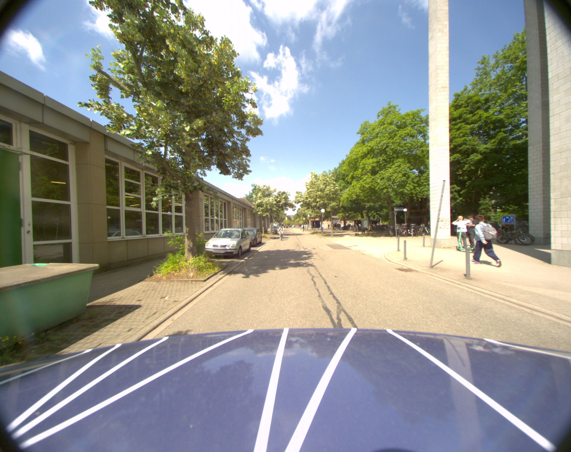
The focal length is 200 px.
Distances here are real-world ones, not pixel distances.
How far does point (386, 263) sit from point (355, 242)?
366 inches

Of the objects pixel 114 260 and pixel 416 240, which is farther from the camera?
pixel 416 240

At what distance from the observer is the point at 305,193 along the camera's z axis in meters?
32.6

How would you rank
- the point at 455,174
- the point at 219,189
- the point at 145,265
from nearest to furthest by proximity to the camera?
the point at 145,265 < the point at 219,189 < the point at 455,174

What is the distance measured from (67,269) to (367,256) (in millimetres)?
11799

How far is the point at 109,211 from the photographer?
296 inches

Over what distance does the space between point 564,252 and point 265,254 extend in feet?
38.4

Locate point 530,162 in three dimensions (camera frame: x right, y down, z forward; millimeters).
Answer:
(13939, -3753, 11449)

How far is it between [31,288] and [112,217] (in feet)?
19.5

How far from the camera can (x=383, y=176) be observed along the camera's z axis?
18.6m

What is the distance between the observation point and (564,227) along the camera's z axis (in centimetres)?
604

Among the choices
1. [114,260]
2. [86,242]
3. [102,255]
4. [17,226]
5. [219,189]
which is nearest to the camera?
[17,226]

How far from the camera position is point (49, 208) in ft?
18.5

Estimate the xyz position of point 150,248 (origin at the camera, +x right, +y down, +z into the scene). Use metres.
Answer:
(-6.39, 0.96, 9.42)

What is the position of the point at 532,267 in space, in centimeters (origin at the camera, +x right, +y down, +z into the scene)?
(793, 127, 647)

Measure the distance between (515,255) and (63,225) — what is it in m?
16.8

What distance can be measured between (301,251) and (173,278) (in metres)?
7.77

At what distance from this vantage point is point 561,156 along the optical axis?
6.08 meters

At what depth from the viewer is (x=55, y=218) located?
5.78 m

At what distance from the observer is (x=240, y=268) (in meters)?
8.47

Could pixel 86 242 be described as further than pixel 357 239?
No

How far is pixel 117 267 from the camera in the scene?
768 cm

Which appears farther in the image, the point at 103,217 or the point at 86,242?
the point at 103,217
